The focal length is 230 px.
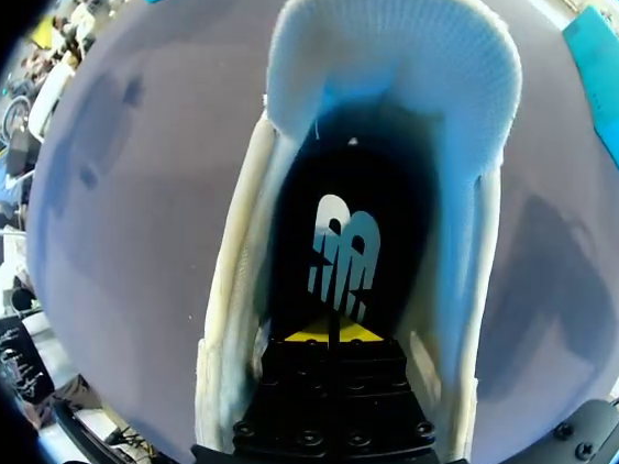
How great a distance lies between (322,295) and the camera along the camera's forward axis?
10.2cm

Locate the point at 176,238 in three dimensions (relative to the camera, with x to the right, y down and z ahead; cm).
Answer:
(-9.7, 0.4, 14.9)

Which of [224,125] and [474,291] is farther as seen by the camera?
[224,125]

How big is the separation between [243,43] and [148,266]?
20.2cm

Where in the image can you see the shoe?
[390, 62]

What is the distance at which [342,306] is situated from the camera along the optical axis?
102 millimetres

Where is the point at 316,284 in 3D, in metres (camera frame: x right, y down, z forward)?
(0.003, 0.023, 0.101)

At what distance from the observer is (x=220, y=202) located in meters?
0.14

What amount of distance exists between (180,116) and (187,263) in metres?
0.12

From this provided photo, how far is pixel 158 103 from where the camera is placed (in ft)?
0.51

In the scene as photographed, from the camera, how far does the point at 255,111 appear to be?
5.64 inches

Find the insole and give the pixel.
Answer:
[343, 253]

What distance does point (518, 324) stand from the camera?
118mm

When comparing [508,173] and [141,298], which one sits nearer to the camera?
[508,173]

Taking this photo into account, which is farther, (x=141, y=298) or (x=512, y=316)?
(x=141, y=298)

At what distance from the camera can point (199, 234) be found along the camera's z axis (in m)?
0.15

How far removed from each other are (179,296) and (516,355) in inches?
10.99

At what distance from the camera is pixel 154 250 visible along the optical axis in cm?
15.1

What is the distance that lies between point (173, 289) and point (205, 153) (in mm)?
102
